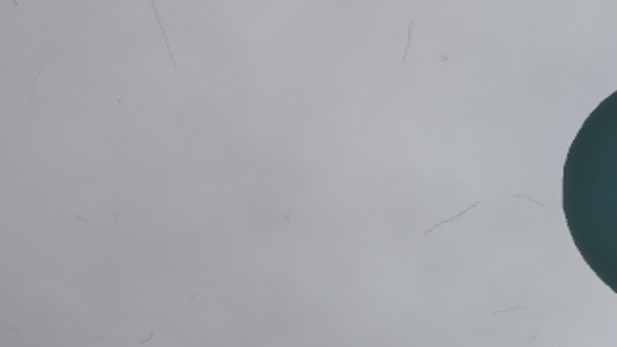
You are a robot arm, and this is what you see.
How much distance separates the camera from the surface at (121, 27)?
approximately 181 mm
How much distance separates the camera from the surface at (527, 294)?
approximately 218 mm
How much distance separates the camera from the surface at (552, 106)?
approximately 177 mm
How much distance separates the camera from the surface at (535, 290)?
approximately 217 mm
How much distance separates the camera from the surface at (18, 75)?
approximately 195 mm
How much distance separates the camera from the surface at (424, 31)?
approximately 169 mm
